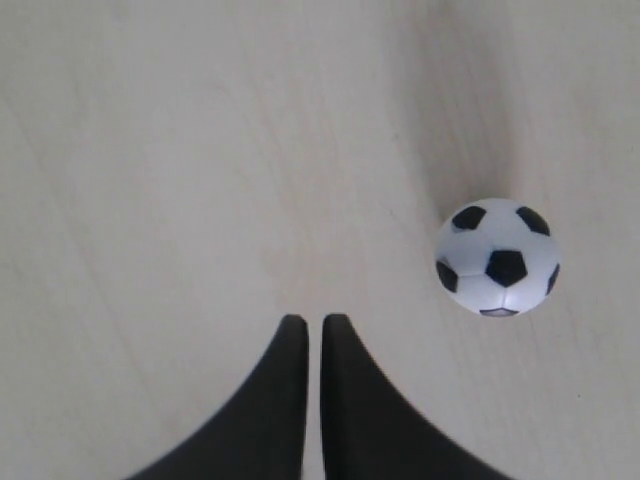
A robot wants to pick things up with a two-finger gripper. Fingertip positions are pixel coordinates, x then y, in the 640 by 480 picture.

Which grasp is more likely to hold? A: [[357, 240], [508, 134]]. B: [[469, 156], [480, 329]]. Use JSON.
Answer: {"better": "B", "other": "slips"}

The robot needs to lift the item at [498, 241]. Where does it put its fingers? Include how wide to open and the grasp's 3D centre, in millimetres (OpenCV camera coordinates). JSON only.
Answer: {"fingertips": [[415, 301], [555, 185]], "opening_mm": 56, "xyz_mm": [52, 9, 155]}

